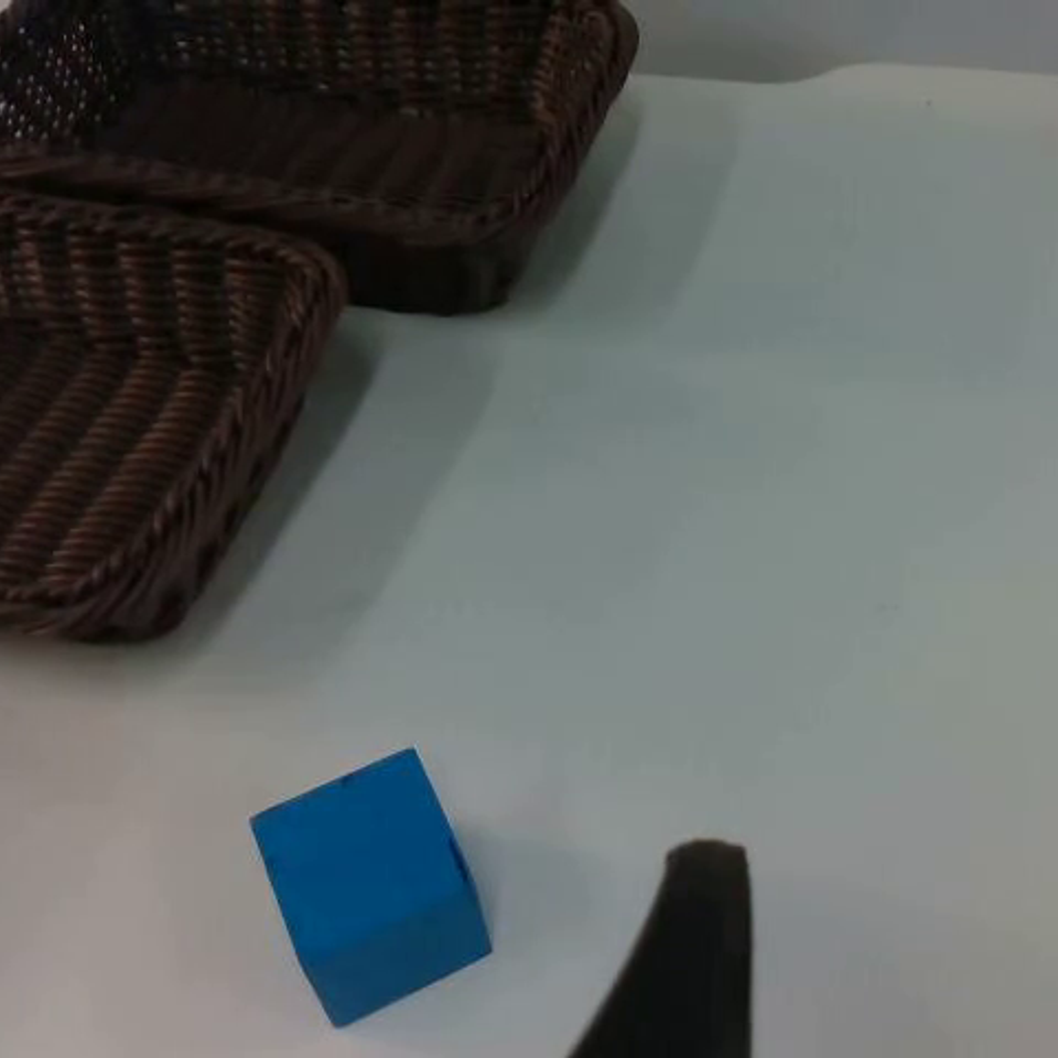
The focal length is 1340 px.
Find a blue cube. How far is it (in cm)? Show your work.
Pixel: (366, 869)
Edge pixels: (328, 785), (415, 988)
Size in pixels = sqrt((415 - 328)^2 + (988 - 785)^2) = 221 px
Physical size: about 6.4 cm
Distance from the camera = focal length * physical size / size in pixels = 1340 * 6.4 / 221 = 38.8 cm
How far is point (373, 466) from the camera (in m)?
0.538
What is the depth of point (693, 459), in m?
0.538
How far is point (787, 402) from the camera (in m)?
0.558
